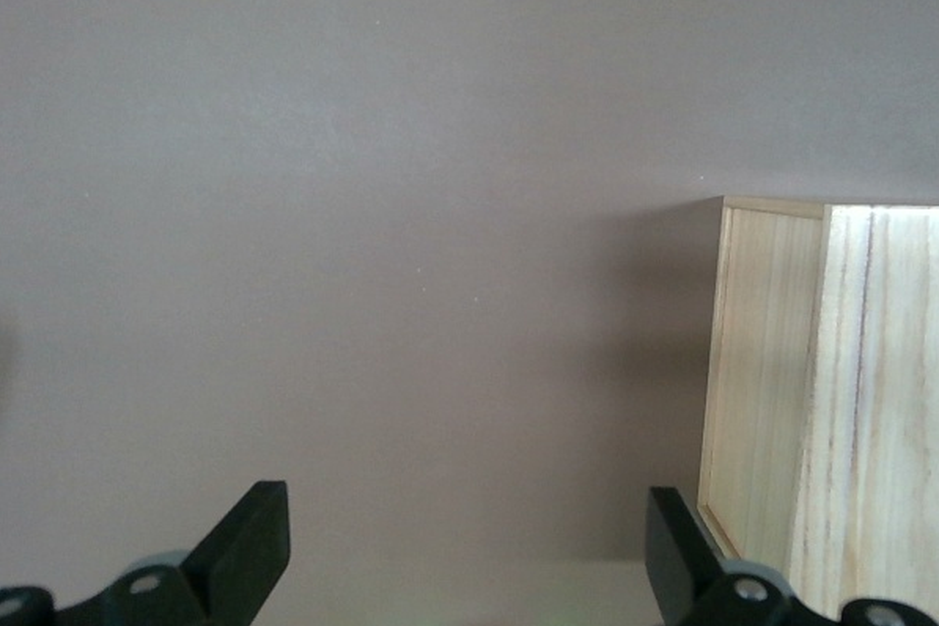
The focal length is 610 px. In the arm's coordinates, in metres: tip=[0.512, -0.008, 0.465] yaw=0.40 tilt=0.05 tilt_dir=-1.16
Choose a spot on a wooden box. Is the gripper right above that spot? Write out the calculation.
Wooden box: pixel (853, 456)
Where the gripper would land: (496, 287)
Offset right in the image: about 0.260 m
Offset up in the image: about -0.102 m
Image right, in the arm's axes = (cos(yaw), sin(yaw)) = (cos(0.40), sin(0.40)) = (0.921, 0.389)
Image up, in the arm's axes = (-sin(yaw), cos(yaw)) = (-0.389, 0.921)
Move = offset right * image right + offset up * image up = 0.260 * (0.921, 0.389) + (-0.102) * (-0.389, 0.921) = (0.279, 0.007) m
Target = tip + move = (0.512, -0.008) + (0.279, 0.007) = (0.791, -0.001) m
Distance to move = sqrt(0.279^2 + 0.007^2) = 0.279 m
Lined up (within 0.02 m)? 0.279 >= 0.02, so no
